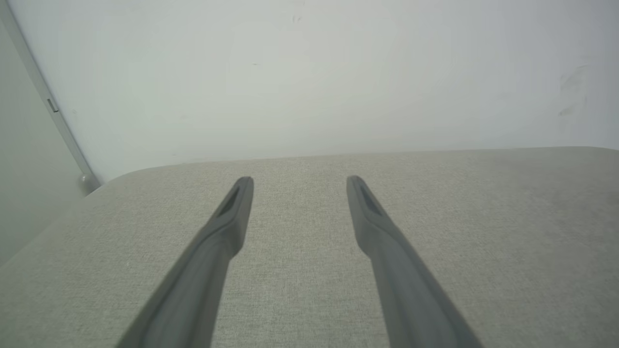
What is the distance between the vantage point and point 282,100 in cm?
62.6

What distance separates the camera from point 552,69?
0.59m

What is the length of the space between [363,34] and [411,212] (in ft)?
1.47

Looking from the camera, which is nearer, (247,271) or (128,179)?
(247,271)

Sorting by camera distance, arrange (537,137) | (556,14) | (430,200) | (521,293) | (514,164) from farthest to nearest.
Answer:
(537,137) → (556,14) → (514,164) → (430,200) → (521,293)

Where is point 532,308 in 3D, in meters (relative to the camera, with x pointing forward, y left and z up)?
(0.191, -0.192, -0.124)

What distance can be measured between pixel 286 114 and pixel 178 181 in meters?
0.33

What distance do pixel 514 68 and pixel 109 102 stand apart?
3.556 ft

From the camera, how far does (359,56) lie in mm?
575

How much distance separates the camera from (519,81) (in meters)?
0.60

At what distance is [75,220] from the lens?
1.117 feet

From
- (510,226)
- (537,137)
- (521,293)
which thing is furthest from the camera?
(537,137)

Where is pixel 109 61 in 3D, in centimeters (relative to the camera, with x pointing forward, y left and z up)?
(57.6, 50.8, 26.5)

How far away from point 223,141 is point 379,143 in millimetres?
453

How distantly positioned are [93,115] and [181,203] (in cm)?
55.6

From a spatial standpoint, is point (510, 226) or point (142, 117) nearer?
point (510, 226)

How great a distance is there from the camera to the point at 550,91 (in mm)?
617

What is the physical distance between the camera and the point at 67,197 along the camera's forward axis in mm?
659

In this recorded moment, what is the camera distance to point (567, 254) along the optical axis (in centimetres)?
23.1

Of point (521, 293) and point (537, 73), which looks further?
point (537, 73)

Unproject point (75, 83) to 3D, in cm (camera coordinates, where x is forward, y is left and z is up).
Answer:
(60.2, 62.9, 21.9)

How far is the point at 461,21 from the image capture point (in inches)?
21.25

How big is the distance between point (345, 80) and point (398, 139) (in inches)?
9.15
